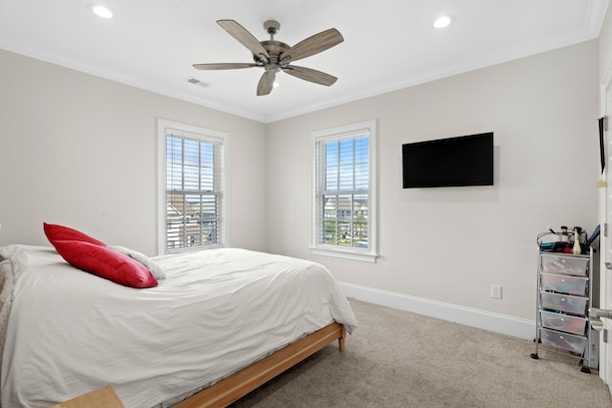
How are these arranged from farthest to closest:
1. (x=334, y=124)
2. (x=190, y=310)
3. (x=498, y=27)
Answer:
1. (x=334, y=124)
2. (x=498, y=27)
3. (x=190, y=310)

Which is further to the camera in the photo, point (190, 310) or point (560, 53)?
point (560, 53)

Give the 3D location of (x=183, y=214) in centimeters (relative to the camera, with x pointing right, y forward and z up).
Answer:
(-165, 418, -15)

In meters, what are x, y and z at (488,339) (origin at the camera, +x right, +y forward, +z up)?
(1.73, 2.95, -1.29)

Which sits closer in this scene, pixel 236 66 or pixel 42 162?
pixel 236 66

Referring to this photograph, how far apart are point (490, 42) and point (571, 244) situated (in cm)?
191

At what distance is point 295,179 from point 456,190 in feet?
7.71

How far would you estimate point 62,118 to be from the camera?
3118 mm

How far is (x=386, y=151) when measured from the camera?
3897 mm

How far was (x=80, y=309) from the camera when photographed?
4.84 feet

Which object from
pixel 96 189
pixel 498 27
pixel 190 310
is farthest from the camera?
pixel 96 189

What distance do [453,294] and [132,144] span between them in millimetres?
4013

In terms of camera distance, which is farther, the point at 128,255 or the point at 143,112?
the point at 143,112

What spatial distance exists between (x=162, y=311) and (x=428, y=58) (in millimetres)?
3269

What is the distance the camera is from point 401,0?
2.31m

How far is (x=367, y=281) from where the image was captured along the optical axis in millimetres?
4093

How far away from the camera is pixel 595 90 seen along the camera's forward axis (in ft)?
8.64

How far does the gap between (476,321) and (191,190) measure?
377 centimetres

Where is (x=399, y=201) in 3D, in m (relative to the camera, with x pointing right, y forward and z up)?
(1.14, 3.79, 0.04)

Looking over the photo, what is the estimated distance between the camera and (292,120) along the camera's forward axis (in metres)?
4.91

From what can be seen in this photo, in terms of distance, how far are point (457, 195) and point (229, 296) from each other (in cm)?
262

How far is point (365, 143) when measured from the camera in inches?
163

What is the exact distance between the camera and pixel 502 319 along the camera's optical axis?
308 cm
